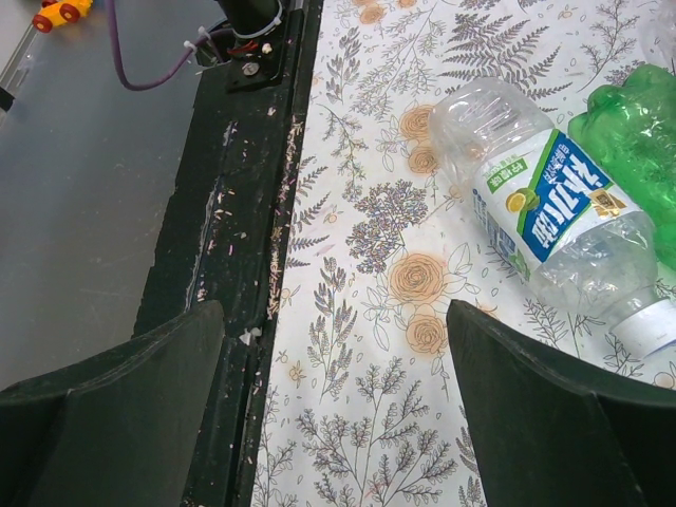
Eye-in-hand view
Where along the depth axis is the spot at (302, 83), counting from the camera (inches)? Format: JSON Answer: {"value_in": 17.4}
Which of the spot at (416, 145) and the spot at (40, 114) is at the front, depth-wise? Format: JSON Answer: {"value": "spot at (416, 145)"}
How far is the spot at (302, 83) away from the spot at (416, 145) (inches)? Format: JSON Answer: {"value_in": 6.5}
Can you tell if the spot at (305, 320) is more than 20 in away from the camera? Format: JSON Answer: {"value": false}
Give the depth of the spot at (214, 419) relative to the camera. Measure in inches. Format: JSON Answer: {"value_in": 12.1}
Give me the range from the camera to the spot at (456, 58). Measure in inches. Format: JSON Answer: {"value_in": 14.9}
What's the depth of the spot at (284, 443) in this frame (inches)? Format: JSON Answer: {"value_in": 11.0}
